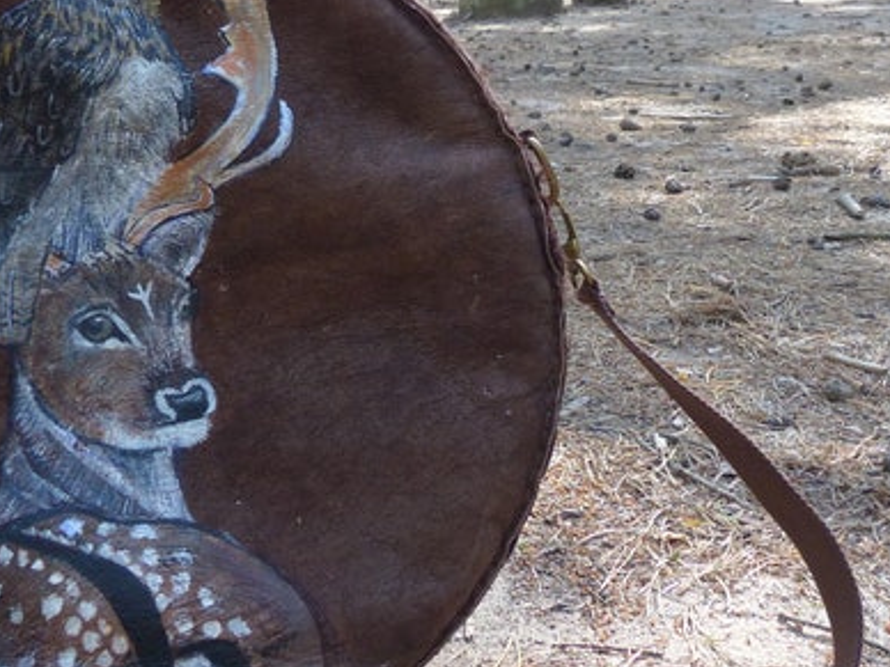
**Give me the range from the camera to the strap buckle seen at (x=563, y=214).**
63.5 cm

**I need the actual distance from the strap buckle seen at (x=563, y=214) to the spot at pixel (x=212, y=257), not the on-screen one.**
13.4 cm

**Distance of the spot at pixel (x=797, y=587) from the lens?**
74.6 cm

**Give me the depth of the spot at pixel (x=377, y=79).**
63.0 cm

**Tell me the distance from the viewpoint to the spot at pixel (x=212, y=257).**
63.2 cm

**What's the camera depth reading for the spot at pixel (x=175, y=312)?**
63.2 cm

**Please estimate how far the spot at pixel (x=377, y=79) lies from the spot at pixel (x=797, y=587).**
31.0 cm

